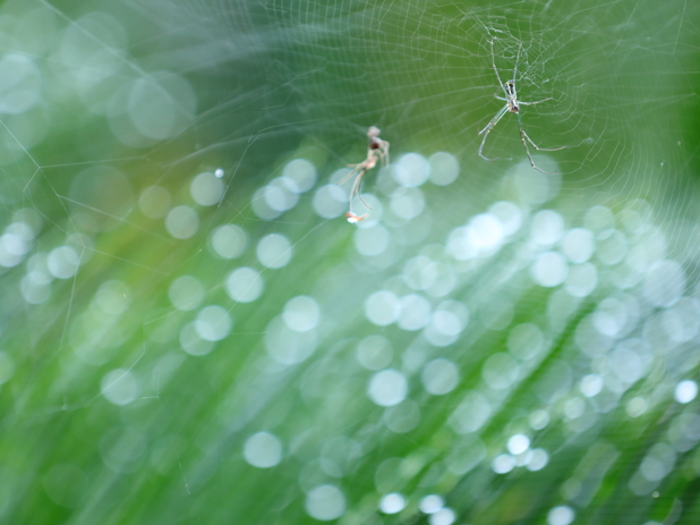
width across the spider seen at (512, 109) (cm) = 1.2
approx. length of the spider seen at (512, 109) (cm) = 2.1
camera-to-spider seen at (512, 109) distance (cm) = 12.3
